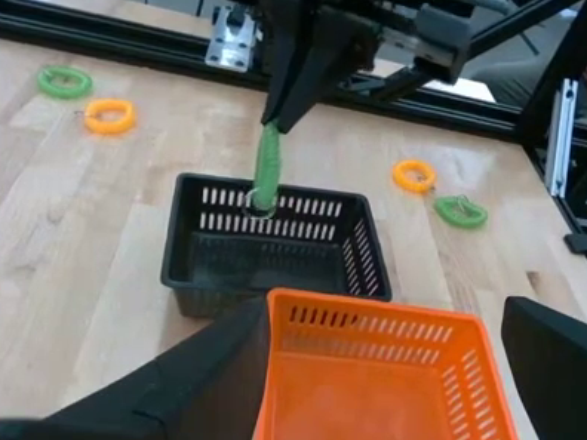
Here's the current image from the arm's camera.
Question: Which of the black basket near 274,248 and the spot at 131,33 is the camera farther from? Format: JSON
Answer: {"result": "spot at 131,33"}

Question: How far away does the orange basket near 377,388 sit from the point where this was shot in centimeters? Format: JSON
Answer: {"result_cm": 33.7}

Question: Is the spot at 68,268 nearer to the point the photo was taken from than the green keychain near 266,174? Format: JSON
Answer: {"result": false}

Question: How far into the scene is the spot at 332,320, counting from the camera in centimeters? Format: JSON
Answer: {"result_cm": 33.1}

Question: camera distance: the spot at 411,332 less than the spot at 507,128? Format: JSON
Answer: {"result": true}

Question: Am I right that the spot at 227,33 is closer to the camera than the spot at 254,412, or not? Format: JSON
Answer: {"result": false}

